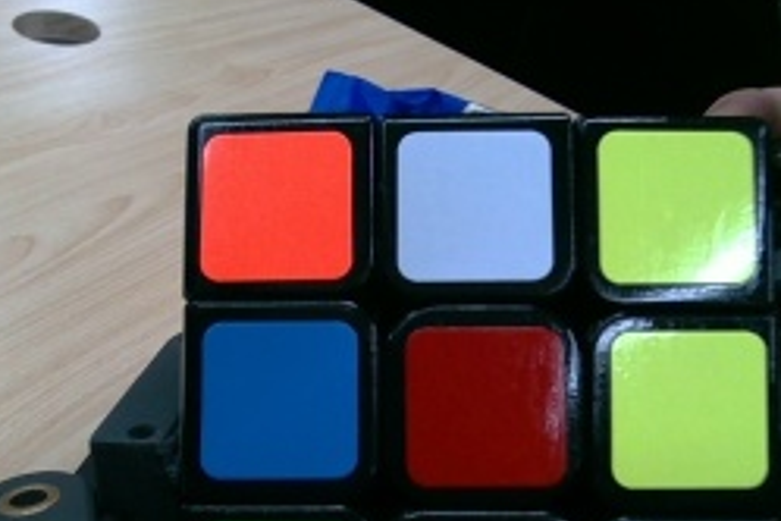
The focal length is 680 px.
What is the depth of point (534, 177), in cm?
7.1
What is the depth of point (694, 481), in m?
0.068
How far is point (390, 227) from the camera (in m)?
0.071
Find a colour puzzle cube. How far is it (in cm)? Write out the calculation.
Position in the image: (481, 459)
Edge pixels: (183, 414), (776, 414)
Size in the image = 776 - 183 = 593 px
Physical size ~ 6.1 cm
Depth = focal length * physical size / size in the image = 680 * 6.1 / 593 = 7.0 cm
